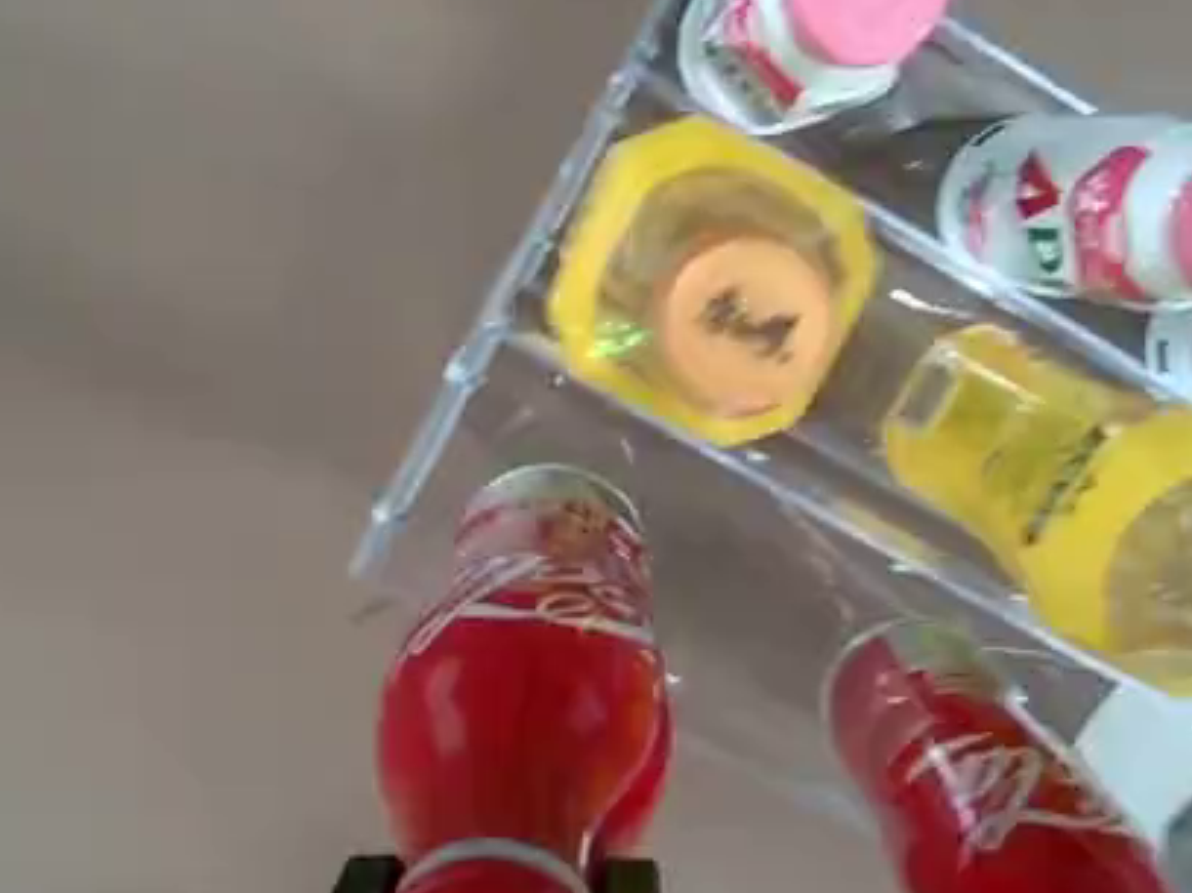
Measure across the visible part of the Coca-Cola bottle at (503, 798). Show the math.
True size ≈ 4.2 cm
Endpoints: (383, 796), (656, 802)
Size in the image = √((656 − 383)² + (802 − 796)²) = 273 px
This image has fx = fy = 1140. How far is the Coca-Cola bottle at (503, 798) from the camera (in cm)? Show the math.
Depth = focal length × true size / size in the image = 1140 × 4.2 / 273 = 17.5 cm
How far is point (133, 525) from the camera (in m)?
0.53
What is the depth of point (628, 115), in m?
0.46
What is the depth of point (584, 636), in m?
0.18
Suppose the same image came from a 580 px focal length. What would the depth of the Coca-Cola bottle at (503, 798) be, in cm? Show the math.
Depth = focal length × true size / size in the image = 580 × 4.2 / 273 = 8.9 cm
